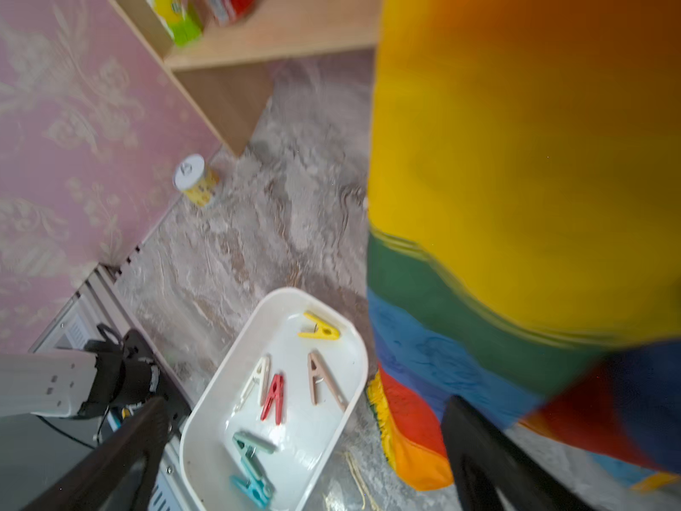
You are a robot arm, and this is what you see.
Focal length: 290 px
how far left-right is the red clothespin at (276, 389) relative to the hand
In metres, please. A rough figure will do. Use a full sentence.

Relative to the jaws, the side-to-side position of the red clothespin at (276, 389) is 0.04 m to the left.

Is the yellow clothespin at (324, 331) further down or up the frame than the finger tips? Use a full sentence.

The yellow clothespin at (324, 331) is further up in the frame.

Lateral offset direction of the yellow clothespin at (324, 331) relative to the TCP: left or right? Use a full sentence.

Relative to the gripper, the yellow clothespin at (324, 331) is on the right.

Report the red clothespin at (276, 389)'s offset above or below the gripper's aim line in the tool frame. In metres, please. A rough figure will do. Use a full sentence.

The TCP, moving up or down in the gripper frame to center on the red clothespin at (276, 389), needs to go 0.25 m down.

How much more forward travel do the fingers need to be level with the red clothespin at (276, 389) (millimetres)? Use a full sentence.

Measured along the approach axis, the fingertips are short of the red clothespin at (276, 389) by 210 mm.

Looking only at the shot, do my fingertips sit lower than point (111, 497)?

No.

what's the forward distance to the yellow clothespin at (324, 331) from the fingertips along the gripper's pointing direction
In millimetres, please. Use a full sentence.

Projected onto the approach axis, the distance from the fingertips to the yellow clothespin at (324, 331) comes to 247 mm.

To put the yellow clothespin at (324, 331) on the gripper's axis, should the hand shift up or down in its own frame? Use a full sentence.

In the gripper's own frame, pointing straight at the yellow clothespin at (324, 331) requires the gripper to move down.

